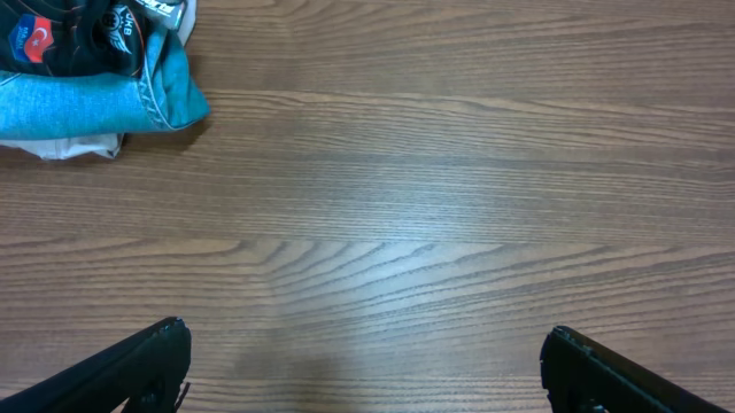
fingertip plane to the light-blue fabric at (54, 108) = 22.9cm.
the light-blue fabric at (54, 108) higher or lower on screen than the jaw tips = Higher.
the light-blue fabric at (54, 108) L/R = Left.
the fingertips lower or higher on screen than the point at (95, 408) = Higher.
